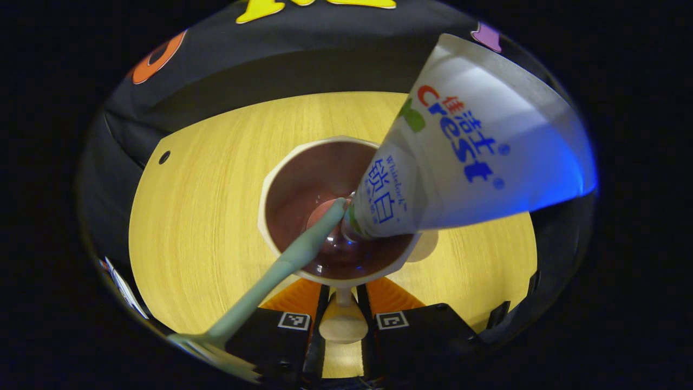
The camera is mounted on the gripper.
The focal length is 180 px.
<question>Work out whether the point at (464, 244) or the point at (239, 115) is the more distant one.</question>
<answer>point at (239, 115)</answer>
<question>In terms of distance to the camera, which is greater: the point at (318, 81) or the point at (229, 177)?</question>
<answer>point at (318, 81)</answer>
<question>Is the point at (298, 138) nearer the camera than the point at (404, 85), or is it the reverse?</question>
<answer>point at (298, 138)</answer>
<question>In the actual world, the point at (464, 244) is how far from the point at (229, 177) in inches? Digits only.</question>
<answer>15.5</answer>
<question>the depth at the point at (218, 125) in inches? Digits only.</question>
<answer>10.2</answer>
